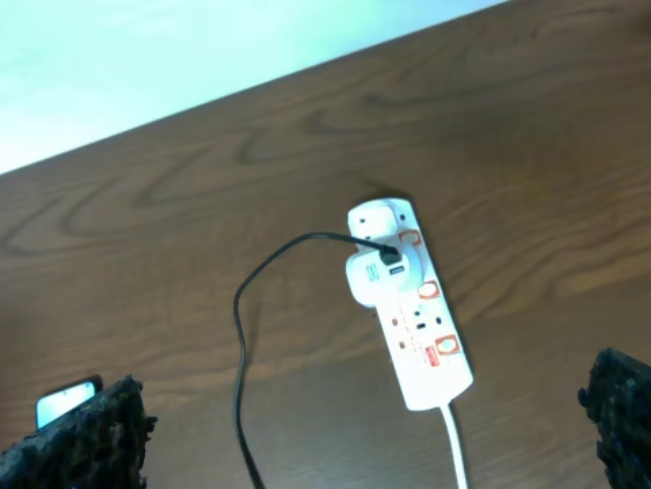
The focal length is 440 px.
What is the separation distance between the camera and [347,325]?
0.453 m

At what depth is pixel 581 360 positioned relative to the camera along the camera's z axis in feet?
1.295

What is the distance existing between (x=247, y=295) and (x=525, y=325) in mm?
288

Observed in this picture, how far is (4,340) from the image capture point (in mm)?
538

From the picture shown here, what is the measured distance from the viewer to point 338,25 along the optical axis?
504mm

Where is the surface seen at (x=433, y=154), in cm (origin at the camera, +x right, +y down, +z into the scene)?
(12.2, -10.1, 48.8)

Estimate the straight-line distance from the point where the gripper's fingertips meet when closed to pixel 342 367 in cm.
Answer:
35.8

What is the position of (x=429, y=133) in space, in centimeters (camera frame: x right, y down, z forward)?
(11.9, -12.6, 49.6)

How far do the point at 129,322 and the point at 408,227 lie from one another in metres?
0.330

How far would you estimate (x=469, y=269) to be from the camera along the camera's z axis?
443mm

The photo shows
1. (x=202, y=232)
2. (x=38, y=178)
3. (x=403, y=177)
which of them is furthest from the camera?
(x=38, y=178)

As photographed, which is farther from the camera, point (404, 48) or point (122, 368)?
point (404, 48)

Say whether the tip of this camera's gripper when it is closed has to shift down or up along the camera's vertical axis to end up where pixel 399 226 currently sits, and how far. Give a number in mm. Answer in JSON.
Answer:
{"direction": "up", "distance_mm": 53}

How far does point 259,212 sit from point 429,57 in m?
0.276

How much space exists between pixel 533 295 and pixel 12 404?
0.577m

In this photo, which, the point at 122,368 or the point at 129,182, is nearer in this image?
the point at 122,368

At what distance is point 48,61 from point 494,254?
502mm

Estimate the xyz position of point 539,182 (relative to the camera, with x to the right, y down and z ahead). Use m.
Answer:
(0.227, -0.065, 0.453)

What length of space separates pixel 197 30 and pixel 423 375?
1.376ft

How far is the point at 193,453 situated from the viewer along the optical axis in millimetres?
451

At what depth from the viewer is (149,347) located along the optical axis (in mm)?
495

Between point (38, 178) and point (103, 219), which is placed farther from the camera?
point (38, 178)

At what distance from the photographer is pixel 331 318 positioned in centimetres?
45.9

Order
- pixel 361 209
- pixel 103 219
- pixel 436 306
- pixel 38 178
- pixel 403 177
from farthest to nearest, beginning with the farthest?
1. pixel 38 178
2. pixel 103 219
3. pixel 403 177
4. pixel 361 209
5. pixel 436 306

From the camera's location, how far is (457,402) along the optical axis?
1.342 ft

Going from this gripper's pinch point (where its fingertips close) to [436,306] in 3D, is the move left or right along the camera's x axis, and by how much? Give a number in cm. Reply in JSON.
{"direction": "right", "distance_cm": 10.1}

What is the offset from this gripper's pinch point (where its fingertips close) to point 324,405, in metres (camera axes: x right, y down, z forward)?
(-0.005, 0.124, 0.341)
